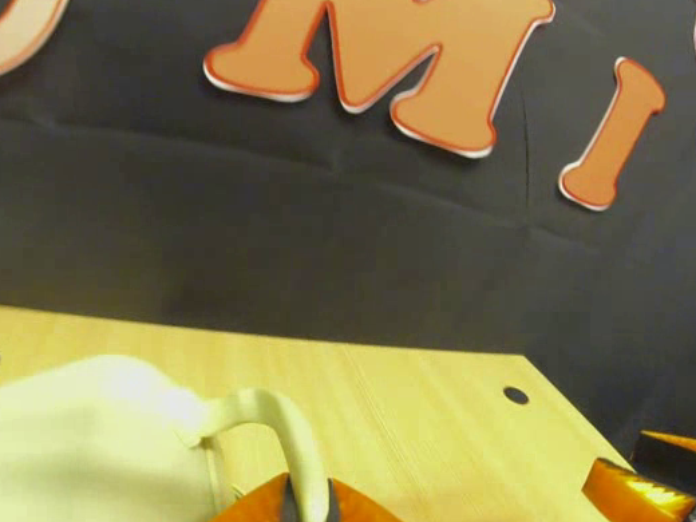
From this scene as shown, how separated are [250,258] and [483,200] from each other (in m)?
0.337

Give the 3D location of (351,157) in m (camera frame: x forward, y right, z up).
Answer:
(0.497, 0.006, 0.142)

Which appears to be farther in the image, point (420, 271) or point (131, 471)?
point (420, 271)

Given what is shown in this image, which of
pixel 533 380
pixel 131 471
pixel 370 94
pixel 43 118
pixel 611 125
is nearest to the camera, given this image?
pixel 131 471

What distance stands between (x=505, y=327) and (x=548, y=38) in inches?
22.82

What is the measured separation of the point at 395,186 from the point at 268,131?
0.180 metres

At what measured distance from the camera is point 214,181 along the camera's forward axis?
46.2 centimetres

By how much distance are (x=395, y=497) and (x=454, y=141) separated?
0.510 metres

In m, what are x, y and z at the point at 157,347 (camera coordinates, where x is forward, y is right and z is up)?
(0.522, -0.259, -0.129)

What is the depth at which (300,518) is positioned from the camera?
0.334 feet

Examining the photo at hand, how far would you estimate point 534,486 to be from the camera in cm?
50.2

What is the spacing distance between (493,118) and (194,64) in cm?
37.1

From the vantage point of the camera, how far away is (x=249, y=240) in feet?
1.703

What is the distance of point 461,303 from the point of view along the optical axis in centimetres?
69.4

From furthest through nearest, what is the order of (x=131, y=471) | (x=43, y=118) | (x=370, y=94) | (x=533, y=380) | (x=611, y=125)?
(x=533, y=380) > (x=611, y=125) > (x=370, y=94) > (x=43, y=118) > (x=131, y=471)

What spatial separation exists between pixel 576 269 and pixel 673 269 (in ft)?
1.238

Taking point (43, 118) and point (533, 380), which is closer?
point (43, 118)

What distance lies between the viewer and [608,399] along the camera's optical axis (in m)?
0.977

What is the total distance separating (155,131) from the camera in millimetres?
404

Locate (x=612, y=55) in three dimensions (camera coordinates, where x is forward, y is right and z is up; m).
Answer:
(0.490, 0.414, 0.374)

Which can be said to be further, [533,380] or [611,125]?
[533,380]

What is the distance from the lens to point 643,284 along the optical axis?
0.817m

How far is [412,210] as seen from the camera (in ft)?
1.833
